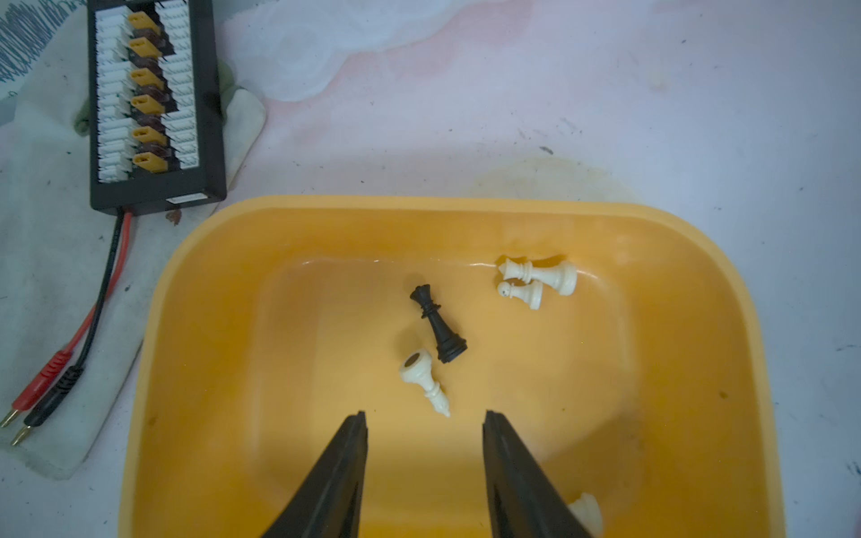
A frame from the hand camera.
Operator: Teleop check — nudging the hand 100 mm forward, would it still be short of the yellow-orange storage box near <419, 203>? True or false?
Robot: False
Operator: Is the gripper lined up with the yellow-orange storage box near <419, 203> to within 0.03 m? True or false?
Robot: False
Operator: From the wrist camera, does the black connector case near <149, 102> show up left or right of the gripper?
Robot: Left
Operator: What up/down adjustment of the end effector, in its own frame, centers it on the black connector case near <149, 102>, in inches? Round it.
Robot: 3 in up
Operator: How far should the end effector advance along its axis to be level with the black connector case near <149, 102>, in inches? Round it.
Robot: 5 in
